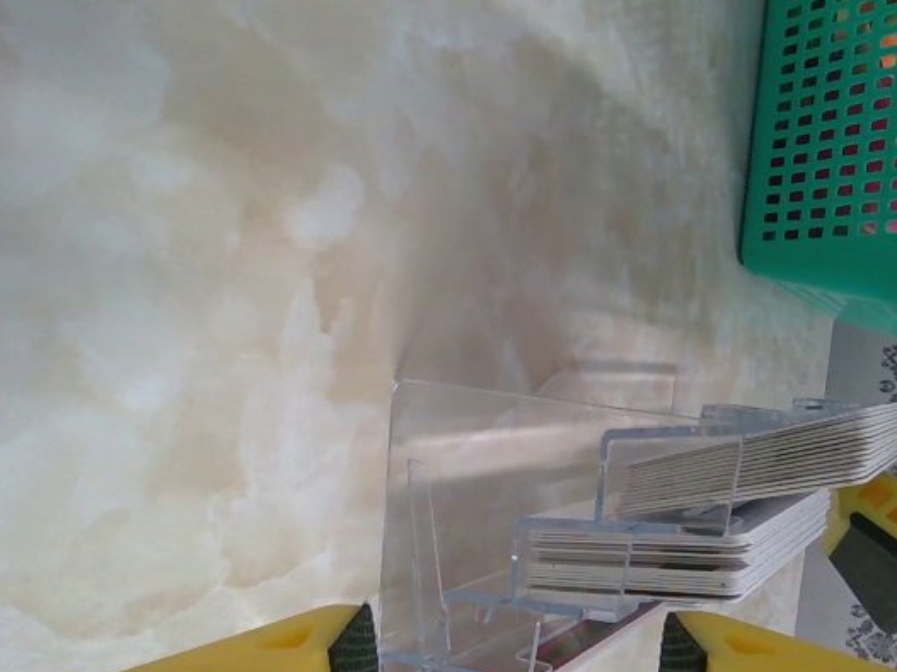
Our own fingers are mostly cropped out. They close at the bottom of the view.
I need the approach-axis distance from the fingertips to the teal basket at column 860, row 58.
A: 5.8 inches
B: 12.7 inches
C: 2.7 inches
B

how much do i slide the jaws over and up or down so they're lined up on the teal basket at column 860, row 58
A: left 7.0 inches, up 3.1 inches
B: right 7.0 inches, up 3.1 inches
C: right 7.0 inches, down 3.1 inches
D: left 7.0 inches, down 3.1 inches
B

